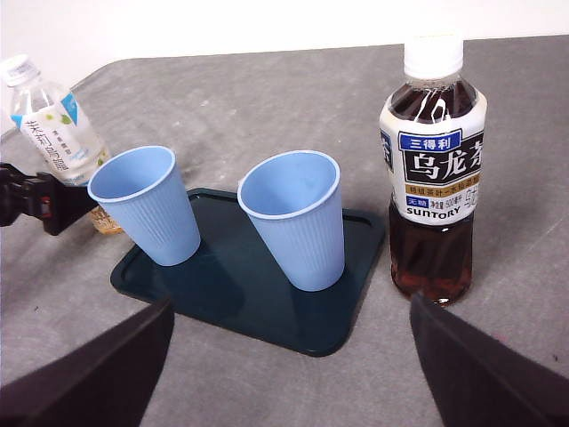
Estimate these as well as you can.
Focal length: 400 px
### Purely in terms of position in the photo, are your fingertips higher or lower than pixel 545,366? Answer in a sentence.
In the photo, the fingertips appear higher than pixel 545,366.

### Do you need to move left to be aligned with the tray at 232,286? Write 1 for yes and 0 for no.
1

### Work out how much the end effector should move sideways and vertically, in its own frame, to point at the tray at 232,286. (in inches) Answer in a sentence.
Move 2.3 inches to the left and 5.3 inches down.

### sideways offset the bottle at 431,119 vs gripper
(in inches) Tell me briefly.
Approximately 3.0 inches to the right.

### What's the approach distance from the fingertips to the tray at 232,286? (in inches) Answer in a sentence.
It's 9.1 inches.

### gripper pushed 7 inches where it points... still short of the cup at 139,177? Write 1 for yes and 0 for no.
1

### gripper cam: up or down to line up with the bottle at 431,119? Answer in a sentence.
The gripper should go up.

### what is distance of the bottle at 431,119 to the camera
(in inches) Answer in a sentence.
It's about 8.6 inches away.

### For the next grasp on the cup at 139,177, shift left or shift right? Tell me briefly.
Left for the cup at 139,177.

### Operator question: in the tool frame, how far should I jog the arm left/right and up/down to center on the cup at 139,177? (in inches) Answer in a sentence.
Aligning the claw with the cup at 139,177 in the gripper's own frame takes 6.2 inches to the left and 1.8 inches down.

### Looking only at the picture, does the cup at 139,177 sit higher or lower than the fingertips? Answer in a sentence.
The cup at 139,177 is higher in the picture.

